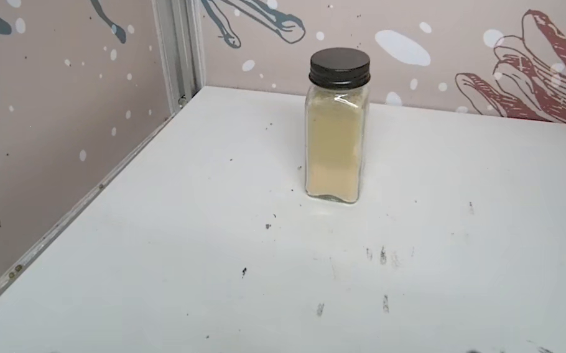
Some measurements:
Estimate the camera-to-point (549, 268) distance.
Maybe 11.4 inches.

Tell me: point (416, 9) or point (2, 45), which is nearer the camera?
Point (2, 45), it seems.

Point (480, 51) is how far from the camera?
17.9 inches or so.

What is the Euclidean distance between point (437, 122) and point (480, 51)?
Close to 3.6 inches.

